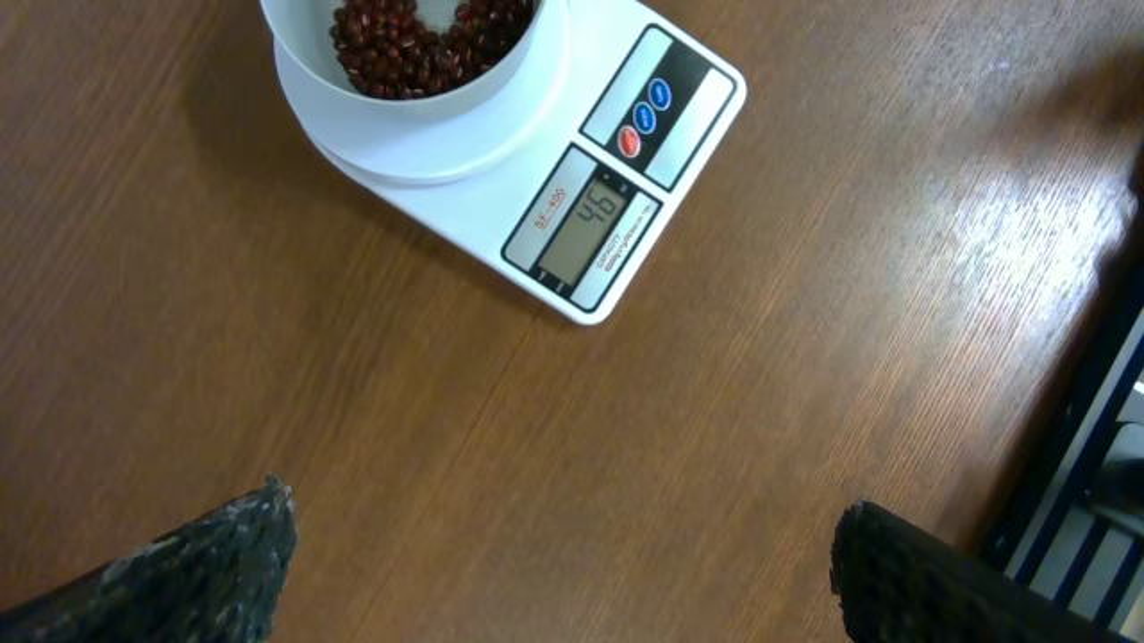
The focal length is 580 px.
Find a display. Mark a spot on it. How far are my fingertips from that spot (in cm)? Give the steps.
Where the fingertips would meet: at (567, 528), depth ≈ 9.5 cm
Display: at (601, 204), depth ≈ 29.1 cm
Ahead = object depth - fingertip depth = 29.1 - 9.5 = 19.6 cm
Right of the fingertips ≈ 1.5 cm
Down from the fingertips ≈ -9.3 cm
Distance = sqrt(ahead^2 + right^2 + down^2) = sqrt(19.6^2 + 1.5^2 + (-9.3)^2) = 21.7 cm
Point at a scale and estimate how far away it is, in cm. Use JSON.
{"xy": [546, 177], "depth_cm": 28.9}
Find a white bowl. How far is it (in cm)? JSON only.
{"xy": [311, 25], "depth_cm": 26.0}
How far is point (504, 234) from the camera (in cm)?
28.7
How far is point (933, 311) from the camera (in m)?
0.303
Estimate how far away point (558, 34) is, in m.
0.282
